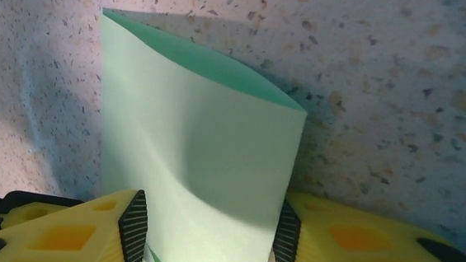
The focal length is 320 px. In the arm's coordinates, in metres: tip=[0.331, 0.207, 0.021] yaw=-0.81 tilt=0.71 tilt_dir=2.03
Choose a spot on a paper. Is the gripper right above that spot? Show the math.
Paper: at (200, 133)
Where the gripper would land: (240, 181)
Gap right in the picture: about -0.016 m
Gap up in the picture: about 0.012 m
Picture right, in the arm's axes = (cos(yaw), sin(yaw)) = (cos(-0.81), sin(-0.81)) = (0.689, -0.724)
Picture up, in the arm's axes = (-sin(yaw), cos(yaw)) = (0.724, 0.689)
Move = gap right * picture right + gap up * picture up = -0.016 * (0.689, -0.724) + 0.012 * (0.724, 0.689) = (-0.002, 0.020) m
New position = tip + move = (0.331, 0.207) + (-0.002, 0.020) = (0.329, 0.227) m
Distance to move = sqrt((-0.002)^2 + 0.020^2) = 0.02010 m
Lined up (within 0.02 m)? 0.02010 >= 0.02, so no
